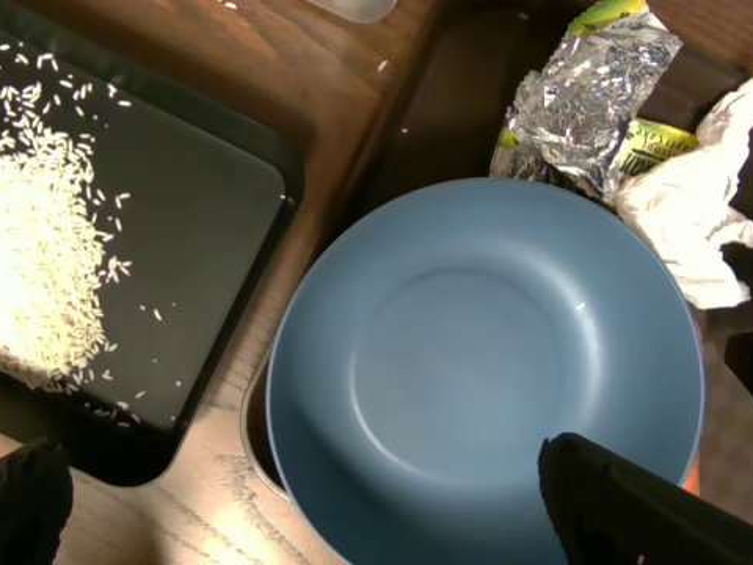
1. For a grab at the centre of this view, which way should the robot correct to get the black tray near (206, 167), right or left? Answer in JSON.
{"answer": "left"}
2. If this photo were rotated 180 degrees, would the black tray near (206, 167) end up left of centre? Answer in JSON.
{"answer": "no"}
